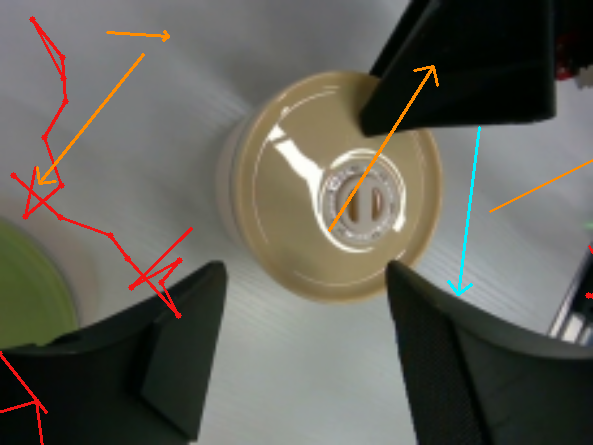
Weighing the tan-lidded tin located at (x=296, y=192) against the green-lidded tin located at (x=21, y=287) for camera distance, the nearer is the green-lidded tin.
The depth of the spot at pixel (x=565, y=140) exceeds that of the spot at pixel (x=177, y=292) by 9.1 in.
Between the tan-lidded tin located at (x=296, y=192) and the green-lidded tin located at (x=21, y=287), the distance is 4.6 in.
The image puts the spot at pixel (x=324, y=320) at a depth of 10.4 in.
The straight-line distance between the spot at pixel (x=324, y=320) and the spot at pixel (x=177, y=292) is 6.7 in.
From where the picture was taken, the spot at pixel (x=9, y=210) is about 7.5 in away.
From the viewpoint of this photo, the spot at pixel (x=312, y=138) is 6.9 in away.
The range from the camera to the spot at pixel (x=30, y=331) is 5.5 in.
